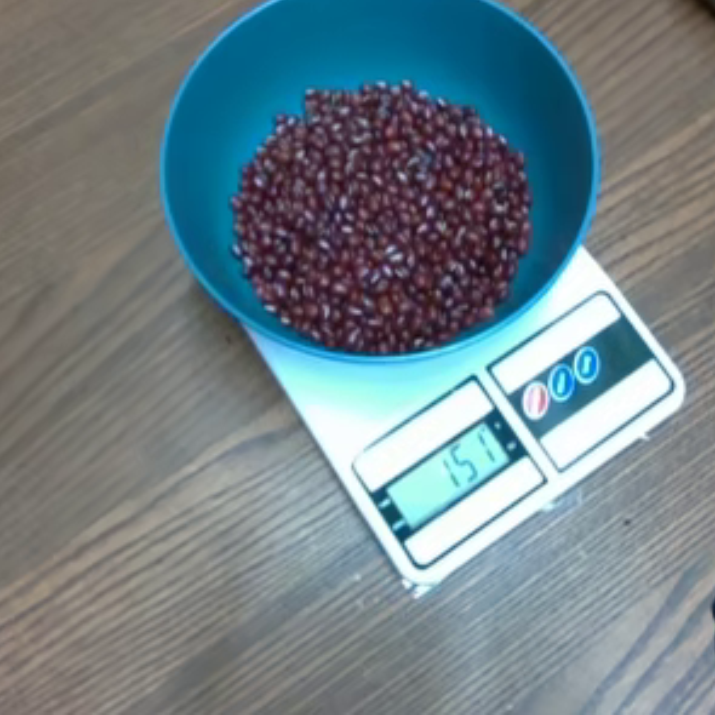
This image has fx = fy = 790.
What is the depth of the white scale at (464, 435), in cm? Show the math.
True size ≈ 15.2 cm
Edge pixels: (333, 466), (614, 285)
Size in the image = √((614 - 333)² + (466 - 285)²) = 334 px
Distance = focal length × true size / size in the image = 790 × 15.2 / 334 = 36.0 cm
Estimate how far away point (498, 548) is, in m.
0.344
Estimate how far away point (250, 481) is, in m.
0.358
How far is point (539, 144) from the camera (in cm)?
34.2
